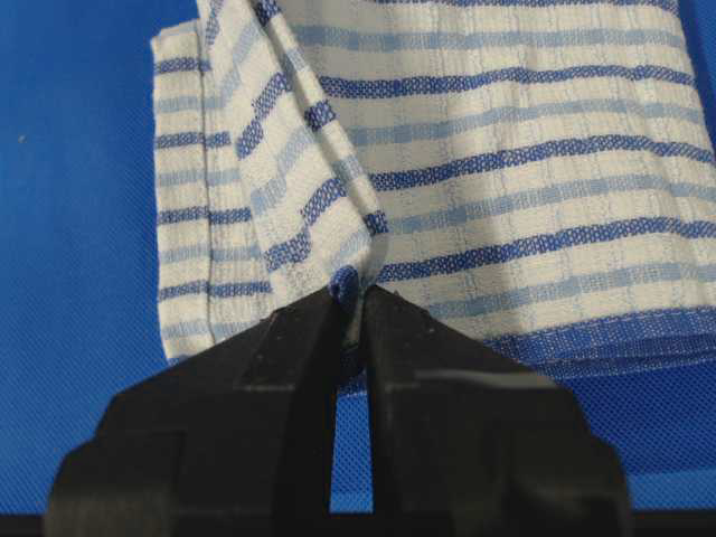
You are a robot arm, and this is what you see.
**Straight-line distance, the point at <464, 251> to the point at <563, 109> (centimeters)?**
5.5 cm.

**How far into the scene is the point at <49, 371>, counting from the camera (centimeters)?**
22.9 cm.

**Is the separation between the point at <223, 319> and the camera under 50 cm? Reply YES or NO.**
YES.

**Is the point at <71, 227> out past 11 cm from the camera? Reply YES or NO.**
YES.

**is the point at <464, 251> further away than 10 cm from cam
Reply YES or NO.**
YES.

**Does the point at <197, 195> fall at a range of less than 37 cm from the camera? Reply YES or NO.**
YES.

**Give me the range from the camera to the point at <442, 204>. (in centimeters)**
21.7 cm.

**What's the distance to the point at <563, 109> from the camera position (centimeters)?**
22.3 cm.

